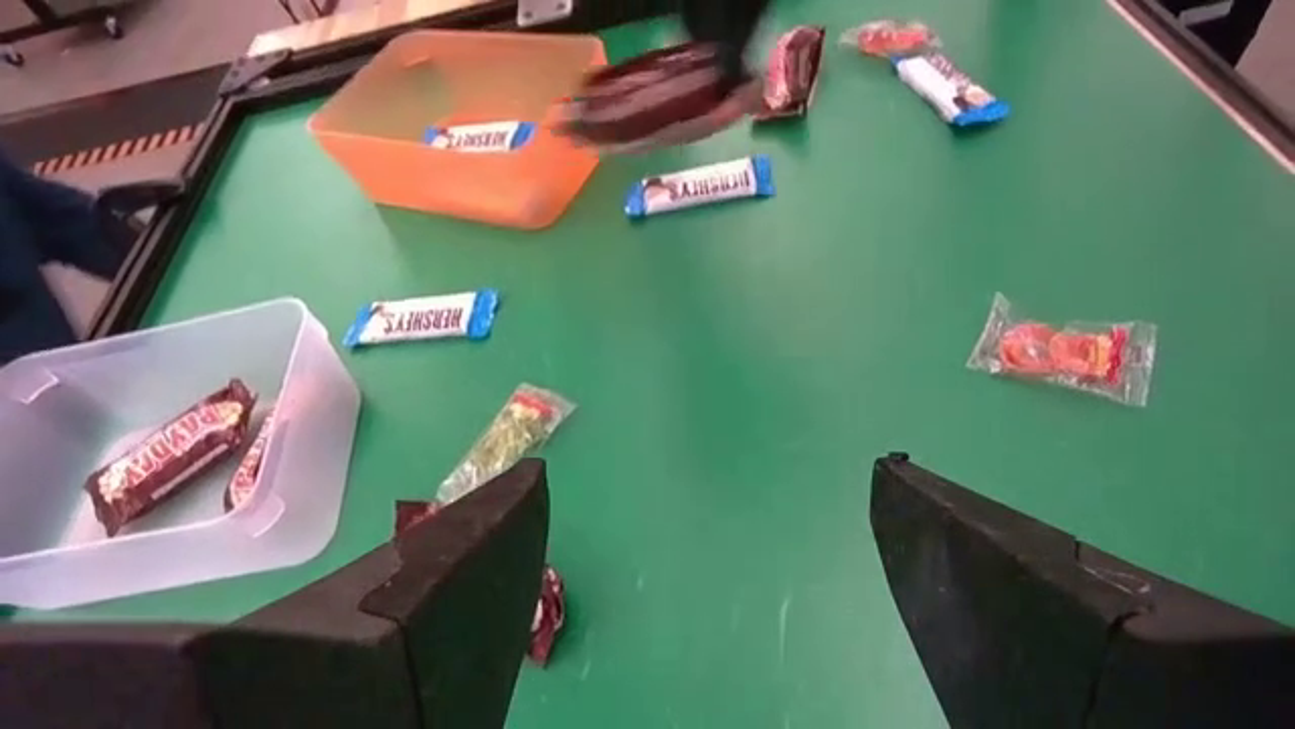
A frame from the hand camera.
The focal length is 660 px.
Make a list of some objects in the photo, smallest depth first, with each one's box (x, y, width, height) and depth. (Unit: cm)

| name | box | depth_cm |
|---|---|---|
| red candy packet | [967, 294, 190, 113] | 29.1 |
| clear candy packet | [437, 385, 138, 119] | 33.7 |
| clear plastic container | [0, 300, 360, 310] | 37.0 |
| white blue candy bar | [342, 290, 158, 58] | 38.8 |
| white blue candy bar | [625, 154, 150, 65] | 41.1 |
| white blue candy bar | [890, 51, 120, 77] | 41.3 |
| red candy packet | [840, 20, 99, 39] | 46.1 |
| orange plastic container | [308, 30, 299, 199] | 48.0 |
| white blue candy bar | [425, 122, 111, 30] | 48.4 |

